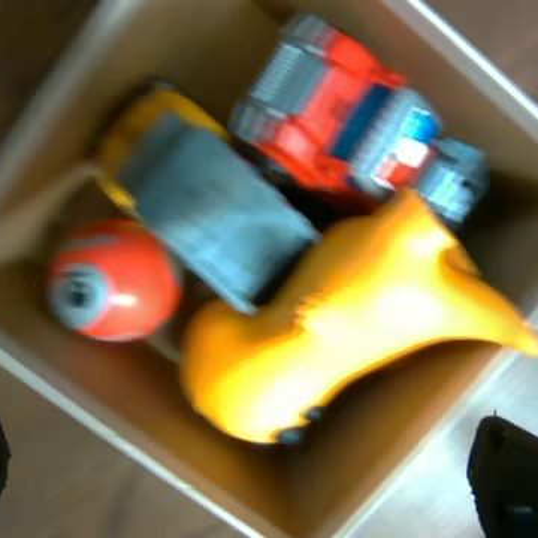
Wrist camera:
Image-frame vertical shift to point the fingers at the toy vehicle @ 338,126 = up
the toy vehicle @ 338,126 approach depth from the jaw tips (mm) = 120
the toy vehicle @ 338,126 left-right offset from the fingertips (mm) = 42 right
